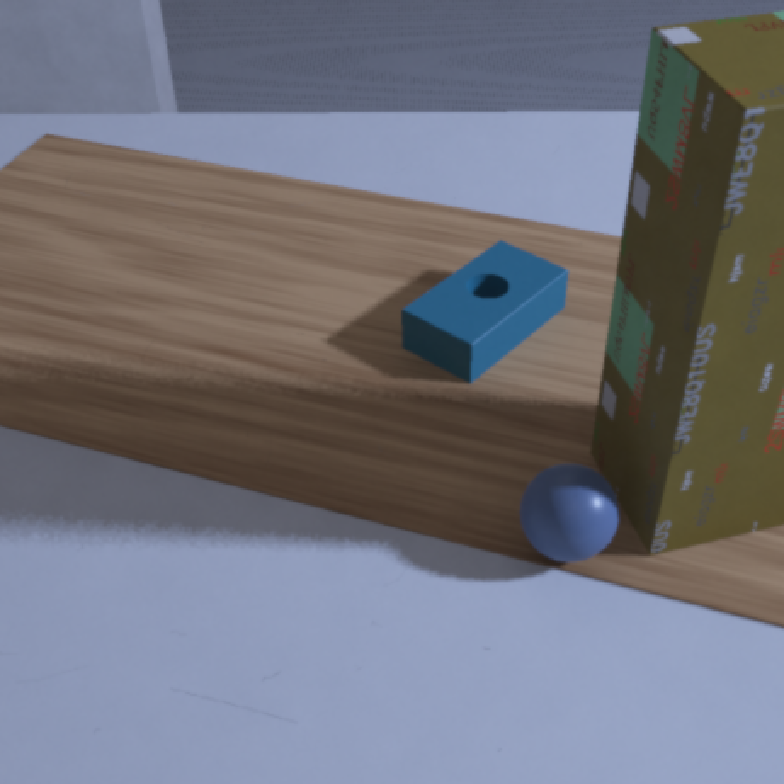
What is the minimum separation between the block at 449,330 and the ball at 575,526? 9cm.
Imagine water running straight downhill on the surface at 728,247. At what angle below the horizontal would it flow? 90 degrees.
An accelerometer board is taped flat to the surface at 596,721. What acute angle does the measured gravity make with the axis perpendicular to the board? 0 degrees.
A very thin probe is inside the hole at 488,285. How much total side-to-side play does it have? 2cm.
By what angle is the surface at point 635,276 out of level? 90 degrees.
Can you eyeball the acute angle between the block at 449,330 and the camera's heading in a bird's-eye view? 42 degrees.
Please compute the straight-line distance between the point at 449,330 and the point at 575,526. 14cm.
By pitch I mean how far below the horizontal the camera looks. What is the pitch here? 41 degrees.
